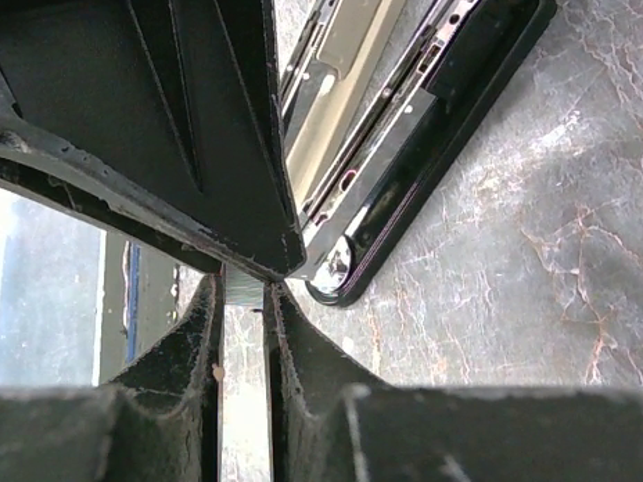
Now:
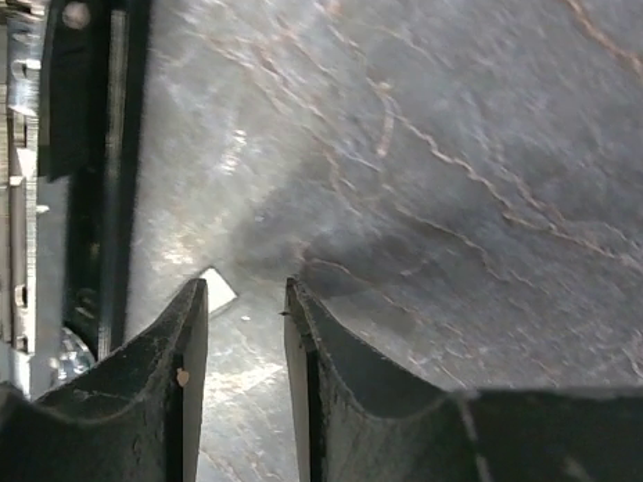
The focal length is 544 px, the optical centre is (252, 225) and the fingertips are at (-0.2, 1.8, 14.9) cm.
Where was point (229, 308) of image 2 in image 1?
[487, 260]
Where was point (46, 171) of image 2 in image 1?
[427, 84]
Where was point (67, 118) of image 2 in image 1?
[461, 57]
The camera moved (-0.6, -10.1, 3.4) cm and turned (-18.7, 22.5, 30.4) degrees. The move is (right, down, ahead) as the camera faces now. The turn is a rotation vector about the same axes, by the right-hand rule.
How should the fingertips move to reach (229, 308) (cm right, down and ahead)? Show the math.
In image 1: (487, 260)
Lens distortion: small
Without the rotation = (487, 260) rotated by (18.7, -22.5, -30.4) degrees = (214, 22)
Disparity in y = 22 − 308 = -286 px
Pixels from centre = 22 − 225 = -203 px
Depth = (focal length × move down − pixels from centre × move ahead) / disparity = (544 × (-10.1) − (-203) × 3.4) / (-286) = (-5494.4 − (-690.2)) / (-286) = -4804.2 / (-286) = 16.8 cm
Right of the camera = (x − centre x) × depth / focal length = (229 − 252) × 16.8 / 544 = -0.7 cm
Down from the camera = (y − centre y) × depth / focal length = (308 − 225) × 16.8 / 544 = 2.6 cm
From the fingertips = (right, down, depth) − fingertips = (-0.7, 2.6, 16.8) − (-0.2, 1.8, 14.9) = (-0.5, 0.8, 1.9) cm
Between the fingers? no
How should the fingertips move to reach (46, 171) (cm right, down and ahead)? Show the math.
In image 1: (427, 84)
Lens distortion: small
Without the rotation = (427, 84) rotated by (18.7, -22.5, -30.4) degrees = (65, -144)
Disparity in y = -144 − 171 = -315 px
Pixels from centre = -144 − 225 = -369 px
Depth = (focal length × move down − pixels from centre × move ahead) / disparity = (544 × (-10.1) − (-369) × 3.4) / (-315) = (-5494.4 − (-1254.6)) / (-315) = -4239.8 / (-315) = 13.5 cm
Right of the camera = (x − centre x) × depth / focal length = (46 − 252) × 13.5 / 544 = -5.1 cm
Down from the camera = (y − centre y) × depth / focal length = (171 − 225) × 13.5 / 544 = -1.3 cm
From the fingertips = (right, down, depth) − fingertips = (-5.1, -1.3, 13.5) − (-0.2, 1.8, 14.9) = (-4.9, -3.1, -1.4) cm
Between the fingers? no
